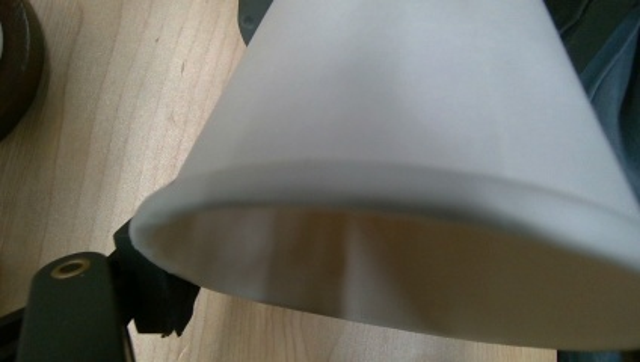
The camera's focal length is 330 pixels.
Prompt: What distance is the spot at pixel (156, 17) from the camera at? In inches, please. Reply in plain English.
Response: 6 inches, roughly.

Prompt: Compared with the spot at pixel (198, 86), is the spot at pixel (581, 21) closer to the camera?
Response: Yes.

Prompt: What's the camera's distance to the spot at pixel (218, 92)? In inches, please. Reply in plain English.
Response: It's about 6 inches away.

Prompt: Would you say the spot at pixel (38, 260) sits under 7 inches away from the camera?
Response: Yes.

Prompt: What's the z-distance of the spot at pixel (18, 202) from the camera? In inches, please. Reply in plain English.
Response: Its depth is about 5 inches.

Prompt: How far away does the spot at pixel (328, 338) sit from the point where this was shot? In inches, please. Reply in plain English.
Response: That's 6 inches.

